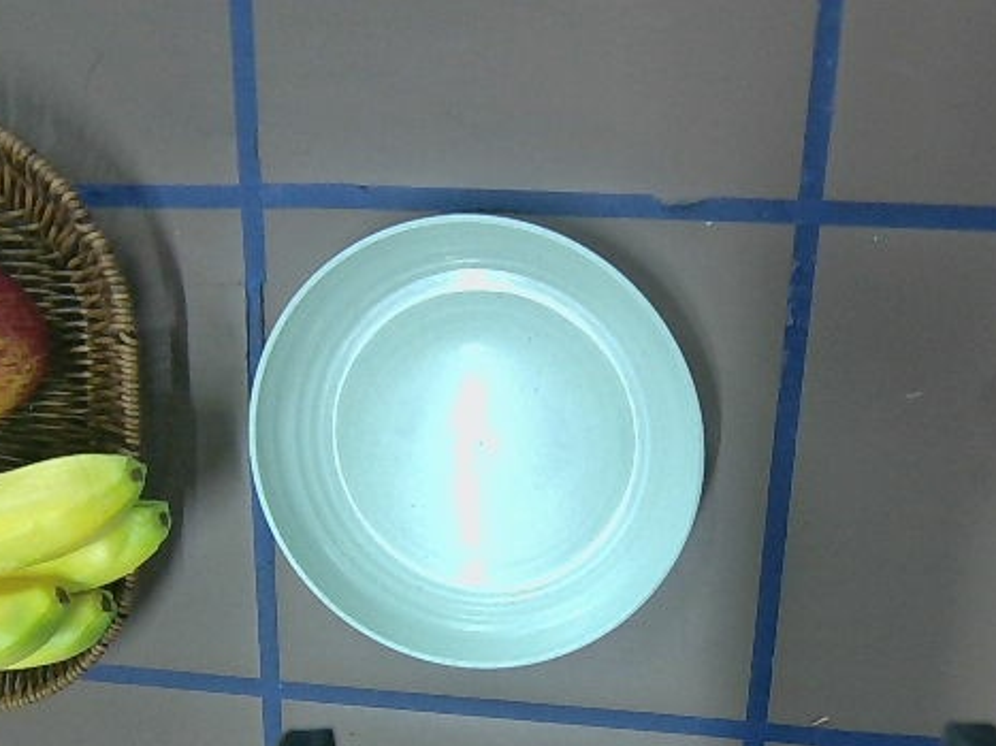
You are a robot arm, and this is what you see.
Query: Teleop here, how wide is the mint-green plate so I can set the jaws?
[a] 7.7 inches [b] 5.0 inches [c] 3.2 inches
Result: a
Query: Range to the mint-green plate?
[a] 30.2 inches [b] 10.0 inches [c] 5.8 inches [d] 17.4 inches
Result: d
